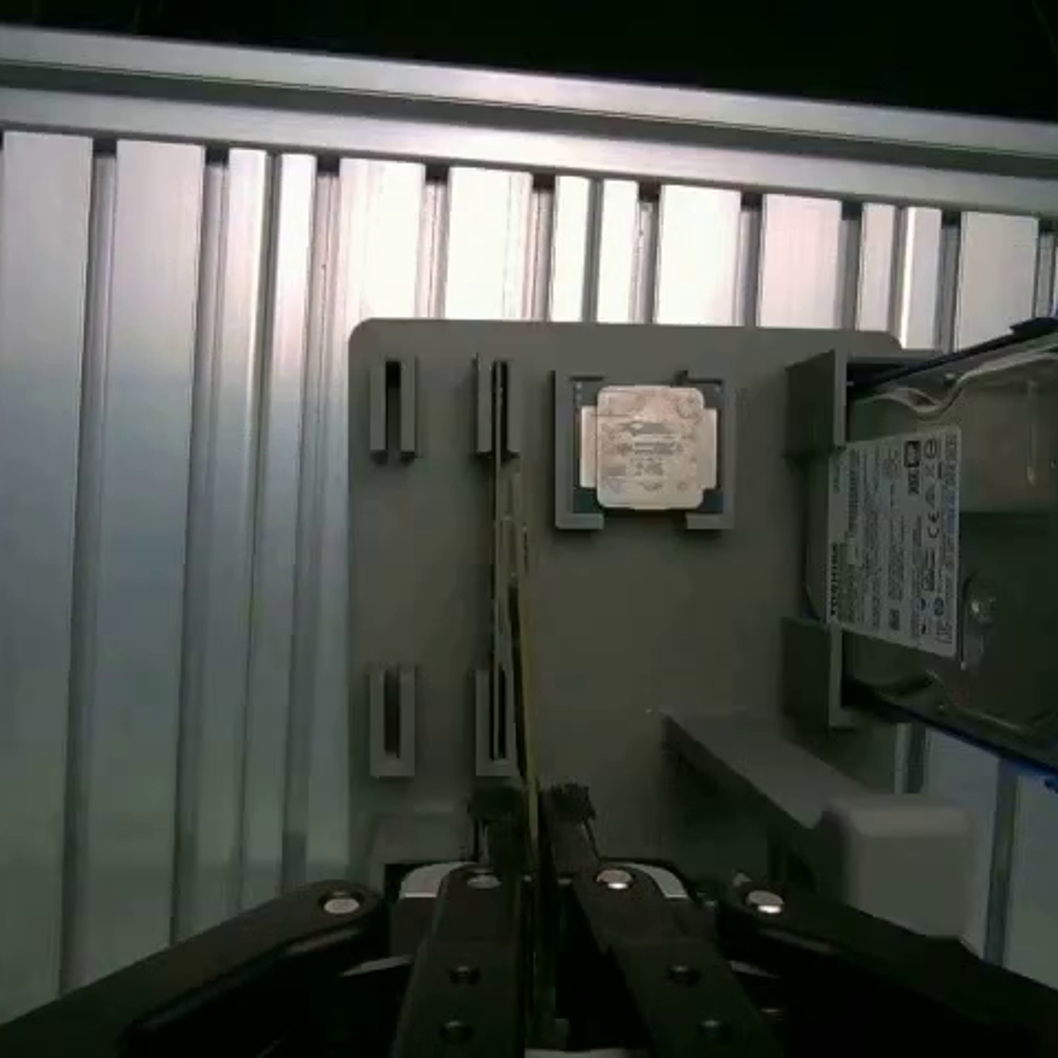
Q1. The hard drive is fixed in place; which horizontal direction should the processor chip be shifted to reach it?
A1. right

Q2. Given a 8.9 cm finger opening, is the processor chip narrow enough? True or false?
A2. True.

